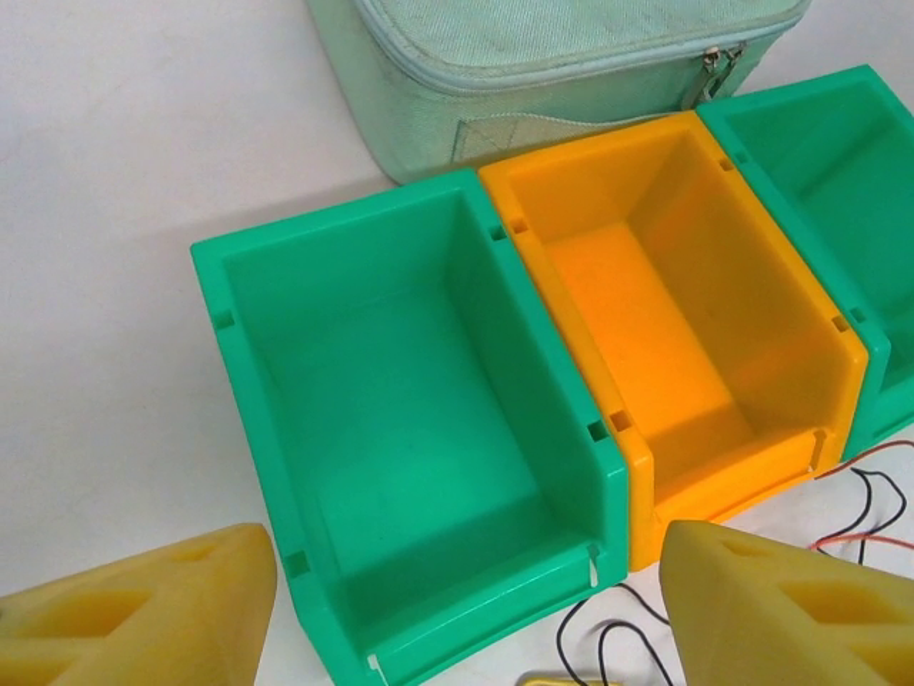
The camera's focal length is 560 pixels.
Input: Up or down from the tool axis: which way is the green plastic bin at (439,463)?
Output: down
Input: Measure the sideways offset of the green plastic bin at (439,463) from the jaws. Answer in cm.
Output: left: 1.2
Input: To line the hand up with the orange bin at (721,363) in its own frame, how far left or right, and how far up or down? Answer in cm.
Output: right: 13.9 / down: 6.9
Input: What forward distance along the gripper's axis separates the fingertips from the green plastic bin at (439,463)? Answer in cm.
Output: 14.7
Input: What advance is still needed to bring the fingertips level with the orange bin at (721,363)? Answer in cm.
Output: 19.8
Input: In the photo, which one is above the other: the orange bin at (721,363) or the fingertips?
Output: the orange bin at (721,363)
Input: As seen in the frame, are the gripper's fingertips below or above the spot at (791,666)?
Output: above
